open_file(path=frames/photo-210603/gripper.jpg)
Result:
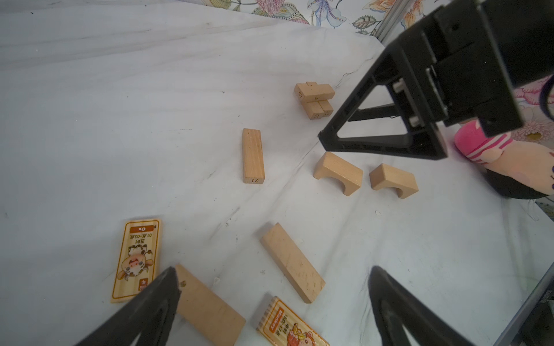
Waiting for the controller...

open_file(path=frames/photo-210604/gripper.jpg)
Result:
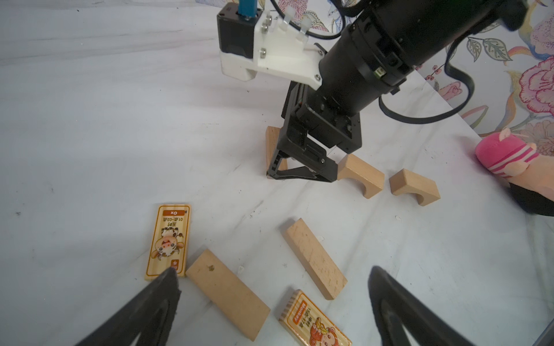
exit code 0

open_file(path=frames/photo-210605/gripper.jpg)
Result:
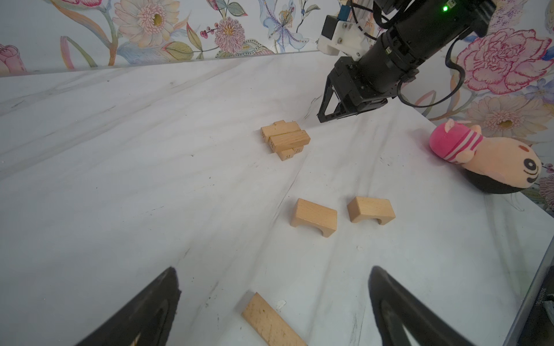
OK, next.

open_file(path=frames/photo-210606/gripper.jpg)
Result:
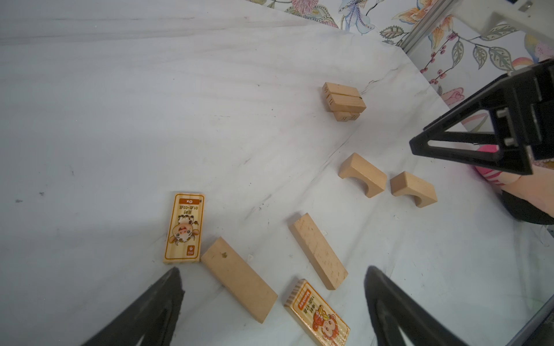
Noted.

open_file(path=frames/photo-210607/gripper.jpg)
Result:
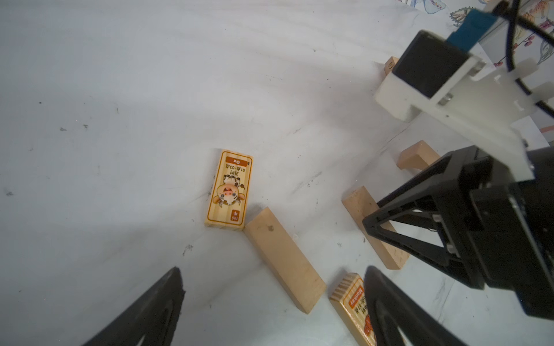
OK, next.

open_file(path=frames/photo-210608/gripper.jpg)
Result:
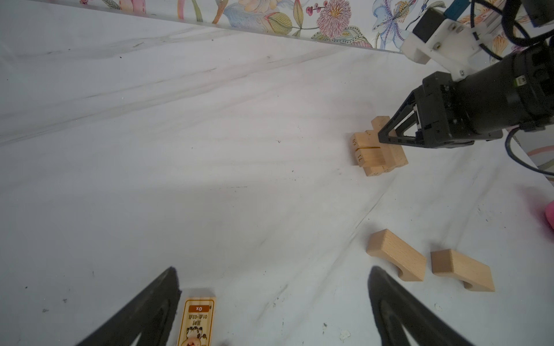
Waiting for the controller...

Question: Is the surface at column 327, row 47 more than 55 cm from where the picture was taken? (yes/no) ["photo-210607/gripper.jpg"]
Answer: no

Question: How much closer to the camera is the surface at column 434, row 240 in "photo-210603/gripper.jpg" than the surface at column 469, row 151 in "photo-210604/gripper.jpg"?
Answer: 16.5 cm

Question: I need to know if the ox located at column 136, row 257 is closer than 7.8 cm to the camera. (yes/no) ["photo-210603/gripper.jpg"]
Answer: no

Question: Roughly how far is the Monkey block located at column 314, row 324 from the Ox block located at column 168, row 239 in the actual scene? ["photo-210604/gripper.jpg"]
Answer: roughly 14.6 cm

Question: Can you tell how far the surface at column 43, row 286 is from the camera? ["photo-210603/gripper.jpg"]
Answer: roughly 15.0 cm

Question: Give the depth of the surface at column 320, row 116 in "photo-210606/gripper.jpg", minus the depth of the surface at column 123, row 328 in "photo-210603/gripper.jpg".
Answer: 29.1 cm

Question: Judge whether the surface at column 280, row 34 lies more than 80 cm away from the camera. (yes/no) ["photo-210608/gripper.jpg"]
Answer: no

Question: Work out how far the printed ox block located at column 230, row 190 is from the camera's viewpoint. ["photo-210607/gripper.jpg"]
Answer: roughly 15.6 cm

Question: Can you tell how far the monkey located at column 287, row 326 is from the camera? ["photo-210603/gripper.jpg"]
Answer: roughly 17.0 cm

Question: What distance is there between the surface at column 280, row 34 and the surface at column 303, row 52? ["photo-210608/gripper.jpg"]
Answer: roughly 9.8 cm

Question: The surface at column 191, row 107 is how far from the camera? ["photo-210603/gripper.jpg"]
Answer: roughly 28.5 cm

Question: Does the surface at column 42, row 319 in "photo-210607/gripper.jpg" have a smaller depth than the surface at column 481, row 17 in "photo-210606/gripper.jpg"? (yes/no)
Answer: yes

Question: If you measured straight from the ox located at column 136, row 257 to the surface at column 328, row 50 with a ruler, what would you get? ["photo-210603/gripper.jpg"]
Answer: roughly 58.0 cm

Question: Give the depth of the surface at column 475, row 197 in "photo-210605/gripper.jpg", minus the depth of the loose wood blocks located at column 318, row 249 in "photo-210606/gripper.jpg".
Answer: 18.5 cm

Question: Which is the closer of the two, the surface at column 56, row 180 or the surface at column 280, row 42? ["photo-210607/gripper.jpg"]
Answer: the surface at column 56, row 180

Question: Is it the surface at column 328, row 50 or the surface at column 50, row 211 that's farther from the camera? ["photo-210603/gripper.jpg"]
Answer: the surface at column 328, row 50

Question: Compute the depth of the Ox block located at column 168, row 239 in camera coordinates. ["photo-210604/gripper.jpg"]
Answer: roughly 17.0 cm

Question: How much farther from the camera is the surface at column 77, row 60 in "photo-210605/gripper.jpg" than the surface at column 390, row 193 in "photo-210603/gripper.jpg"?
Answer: 10.5 cm

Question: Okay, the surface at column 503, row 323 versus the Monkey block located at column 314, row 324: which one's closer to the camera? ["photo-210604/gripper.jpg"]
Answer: the Monkey block located at column 314, row 324

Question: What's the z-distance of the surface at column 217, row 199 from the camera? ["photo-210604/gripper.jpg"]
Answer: roughly 21.8 cm

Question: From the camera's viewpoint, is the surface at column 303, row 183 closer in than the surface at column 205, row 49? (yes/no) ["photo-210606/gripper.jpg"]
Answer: yes

